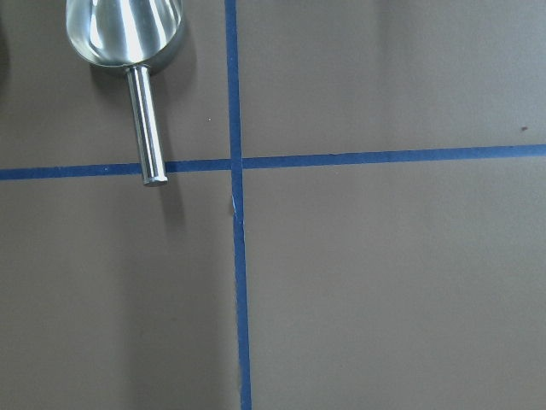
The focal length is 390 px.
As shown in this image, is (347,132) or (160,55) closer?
(160,55)

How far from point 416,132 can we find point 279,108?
0.125 m

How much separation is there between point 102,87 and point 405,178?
28.6 centimetres

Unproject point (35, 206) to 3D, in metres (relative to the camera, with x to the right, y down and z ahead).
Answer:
(-0.218, 0.002, 0.359)

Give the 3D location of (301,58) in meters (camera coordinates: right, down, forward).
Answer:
(0.025, -0.131, 0.355)

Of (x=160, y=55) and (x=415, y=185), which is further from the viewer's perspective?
(x=415, y=185)

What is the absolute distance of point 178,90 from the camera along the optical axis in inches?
14.04

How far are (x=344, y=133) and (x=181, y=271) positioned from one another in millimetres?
192

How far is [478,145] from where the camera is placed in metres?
0.353

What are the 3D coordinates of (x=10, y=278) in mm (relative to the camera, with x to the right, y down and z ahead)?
(-241, 68, 359)

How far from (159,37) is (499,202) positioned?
0.329 m

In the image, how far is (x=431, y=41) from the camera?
0.354m

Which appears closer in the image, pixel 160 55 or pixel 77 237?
pixel 160 55

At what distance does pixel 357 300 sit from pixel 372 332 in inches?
1.27

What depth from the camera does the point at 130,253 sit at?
1.174 feet

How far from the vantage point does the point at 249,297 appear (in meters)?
0.356

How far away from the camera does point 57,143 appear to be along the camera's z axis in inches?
14.12

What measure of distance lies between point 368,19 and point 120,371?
390 millimetres

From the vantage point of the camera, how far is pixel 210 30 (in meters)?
0.356

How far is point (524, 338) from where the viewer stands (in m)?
0.353

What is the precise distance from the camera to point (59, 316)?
359 mm
